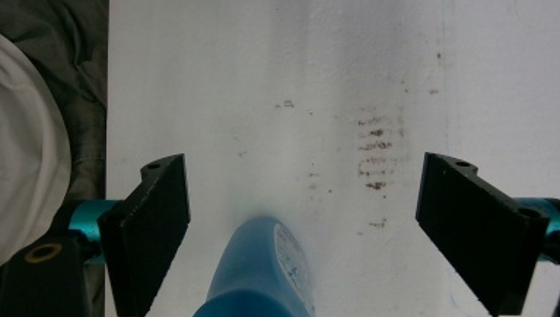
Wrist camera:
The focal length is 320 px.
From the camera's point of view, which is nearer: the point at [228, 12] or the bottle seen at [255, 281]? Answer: the bottle seen at [255, 281]
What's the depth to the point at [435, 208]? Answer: 3.8 inches
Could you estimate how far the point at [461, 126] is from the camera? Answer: 11.0 inches
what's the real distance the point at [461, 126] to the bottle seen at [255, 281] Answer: 9.3 inches
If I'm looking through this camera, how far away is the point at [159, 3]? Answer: 11.2 inches
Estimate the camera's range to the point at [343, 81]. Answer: 11.1 inches
